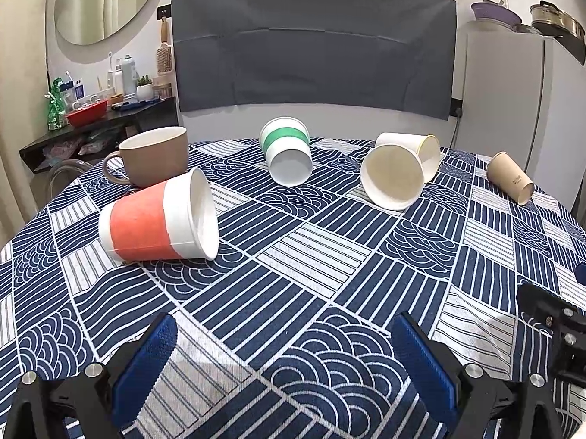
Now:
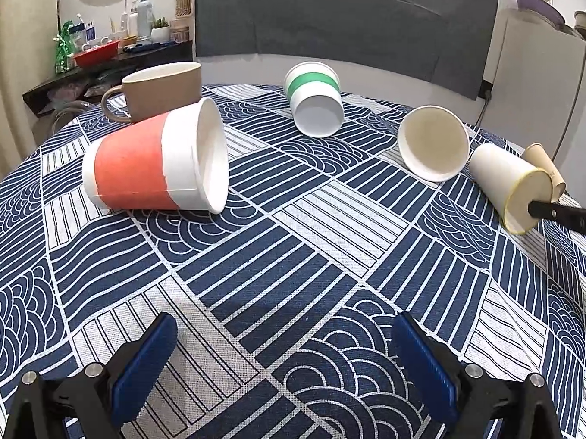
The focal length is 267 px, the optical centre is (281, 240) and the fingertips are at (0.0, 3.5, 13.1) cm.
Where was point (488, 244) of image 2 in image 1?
[449, 256]
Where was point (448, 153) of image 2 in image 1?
[406, 183]
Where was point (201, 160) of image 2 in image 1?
[195, 218]
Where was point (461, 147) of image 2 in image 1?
[416, 175]
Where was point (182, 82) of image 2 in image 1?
[172, 147]
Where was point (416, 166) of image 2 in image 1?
[380, 199]
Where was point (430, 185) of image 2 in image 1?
[394, 214]
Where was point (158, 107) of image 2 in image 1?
[153, 170]
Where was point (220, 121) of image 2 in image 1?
[207, 182]
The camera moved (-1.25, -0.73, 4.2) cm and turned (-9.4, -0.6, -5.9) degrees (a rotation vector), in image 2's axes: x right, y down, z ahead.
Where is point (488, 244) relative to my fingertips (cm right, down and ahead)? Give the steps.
Same point in image 1: (449, 256)
Lens distortion: too large to triangulate
Estimated depth: about 17.7 cm
Right of the camera: about 17.6 cm
Down from the camera: about 0.4 cm
Offset = (right, down, depth) - fingertips = (17.6, 0.4, 17.7) - (0.0, 3.5, 13.1) = (17.6, -3.1, 4.6) cm
Between the fingers? no
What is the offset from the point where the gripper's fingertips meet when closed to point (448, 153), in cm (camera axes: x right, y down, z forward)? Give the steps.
Same point in image 1: (406, 183)
Lens distortion: too large to triangulate
Estimated depth: about 21.5 cm
Right of the camera: about 16.4 cm
Down from the camera: about -8.6 cm
Offset = (right, down, depth) - fingertips = (16.4, -8.6, 21.5) - (0.0, 3.5, 13.1) = (16.4, -12.1, 8.4) cm
Between the fingers? no
